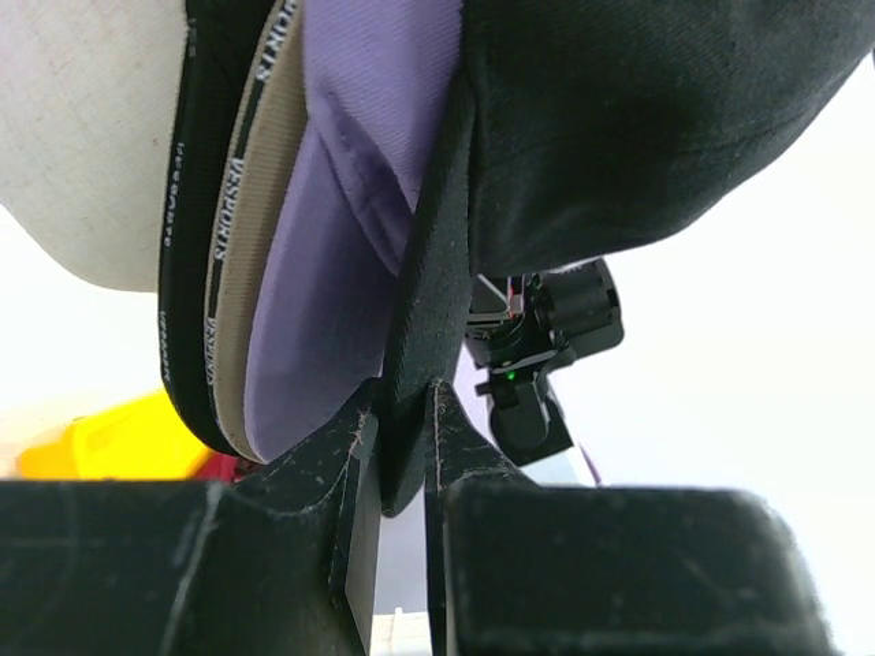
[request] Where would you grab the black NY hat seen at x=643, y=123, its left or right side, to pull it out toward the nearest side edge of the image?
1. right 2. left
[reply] 1
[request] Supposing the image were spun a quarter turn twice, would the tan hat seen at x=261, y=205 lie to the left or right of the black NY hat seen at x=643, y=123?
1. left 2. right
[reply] 2
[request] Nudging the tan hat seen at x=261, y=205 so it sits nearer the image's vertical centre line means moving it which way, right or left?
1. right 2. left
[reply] 1
